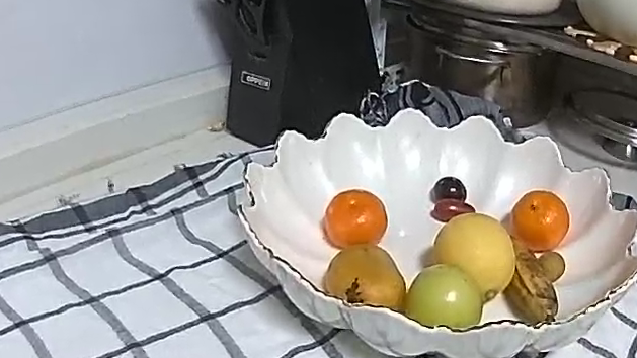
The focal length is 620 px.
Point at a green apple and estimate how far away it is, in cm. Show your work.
Position in the image: (445, 296)
Endpoints: (408, 290), (483, 303)
Span in the image = sqrt((483 - 408)**2 + (303 - 290)**2) = 76 px
Real span ~ 4.7 cm
Distance = focal length * real span / span in the image = 620 * 4.7 / 76 = 38.3 cm
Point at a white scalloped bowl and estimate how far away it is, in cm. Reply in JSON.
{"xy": [289, 192], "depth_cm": 47.7}
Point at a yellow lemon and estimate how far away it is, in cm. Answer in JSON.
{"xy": [475, 253], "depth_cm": 38.9}
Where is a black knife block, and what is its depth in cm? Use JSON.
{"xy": [305, 30], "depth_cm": 56.9}
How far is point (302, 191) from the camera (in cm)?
48.6
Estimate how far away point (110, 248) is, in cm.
48.2
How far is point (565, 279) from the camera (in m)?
0.424
